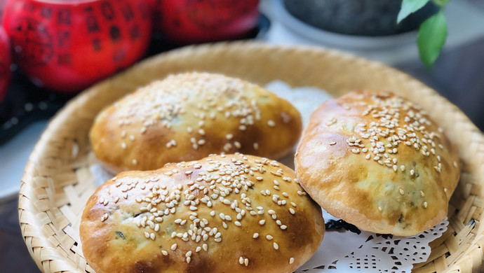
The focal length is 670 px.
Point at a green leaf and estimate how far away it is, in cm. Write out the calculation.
Location: (431, 38)
Endpoints: (426, 65), (439, 11)
Span in pixels = √((439 - 426)² + (65 - 11)²) = 56 px
Physical span ≈ 4.2 cm
Depth = focal length · physical span / span in pixels = 670 · 4.2 / 56 = 50.2 cm
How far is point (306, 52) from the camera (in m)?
0.603
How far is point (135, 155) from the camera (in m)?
0.497
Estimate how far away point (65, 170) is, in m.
0.523
